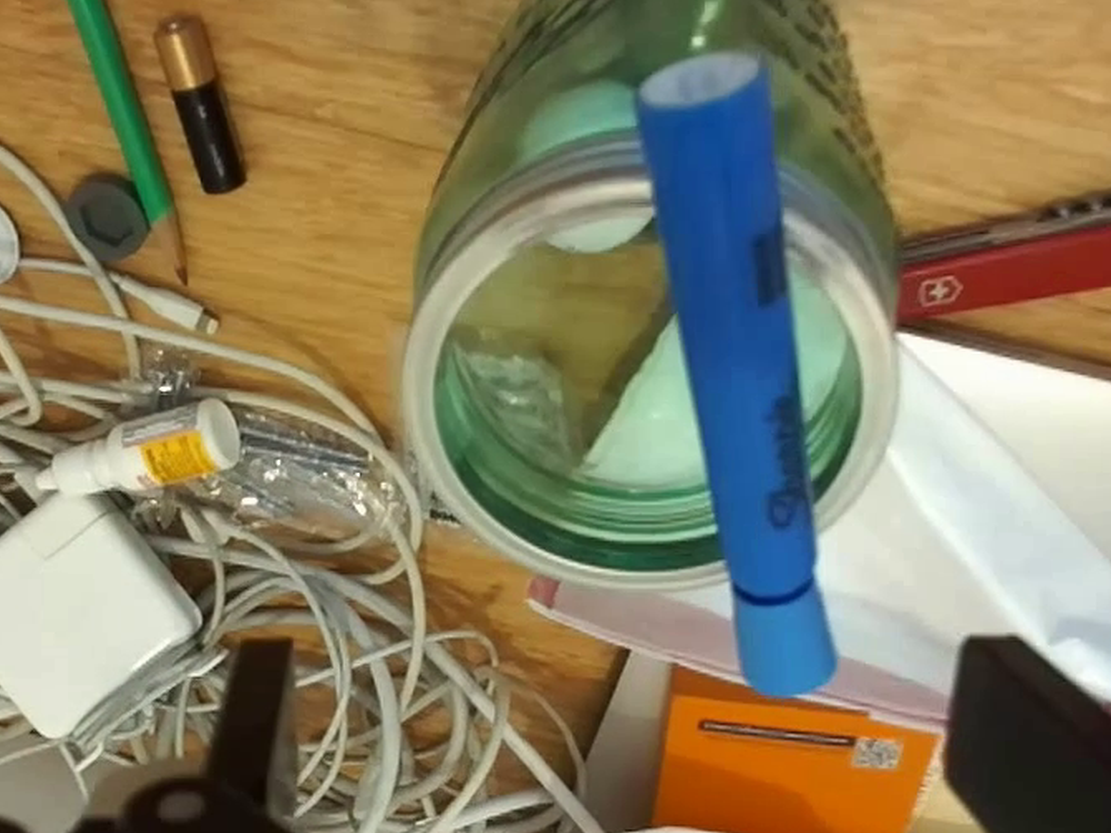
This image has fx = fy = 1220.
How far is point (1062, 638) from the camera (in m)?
0.37
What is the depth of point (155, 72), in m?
0.37
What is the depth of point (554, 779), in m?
0.46
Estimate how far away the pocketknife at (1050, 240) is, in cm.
34.5
